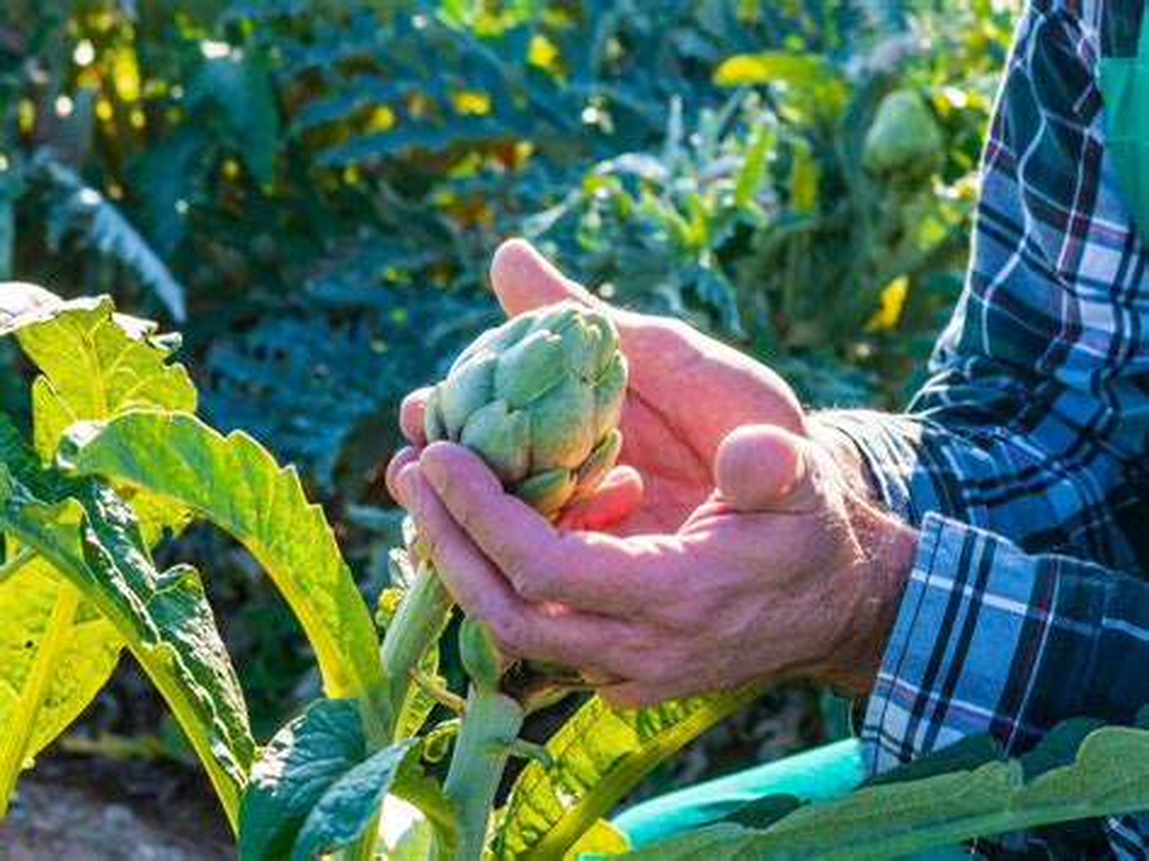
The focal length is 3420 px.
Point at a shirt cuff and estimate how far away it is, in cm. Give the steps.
Position in the image: (956, 648)
Endpoints: (910, 760), (995, 537)
Apparent span = sqrt((995 - 910)^2 + (760 - 537)^2) = 239 px
True span ≈ 8.9 cm
Depth = focal length * true span / apparent span = 3420 * 8.9 / 239 = 127.4 cm
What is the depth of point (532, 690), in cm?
118.6
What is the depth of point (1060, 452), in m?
1.46
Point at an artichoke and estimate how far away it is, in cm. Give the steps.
Position in the image: (539, 403)
Endpoints: (507, 488), (575, 304)
Apparent span = sqrt((575 - 507)^2 + (488 - 304)^2) = 196 px
True span ≈ 6.5 cm
Depth = focal length * true span / apparent span = 3420 * 6.5 / 196 = 113.4 cm
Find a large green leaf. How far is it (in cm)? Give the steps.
Position in the image: (255, 525)
Endpoints: (127, 413), (386, 706)
Apparent span = sqrt((386 - 127)^2 + (706 - 413)^2) = 391 px
True span ≈ 13.0 cm
Depth = focal length * true span / apparent span = 3420 * 13.0 / 391 = 113.7 cm
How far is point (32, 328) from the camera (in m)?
1.21
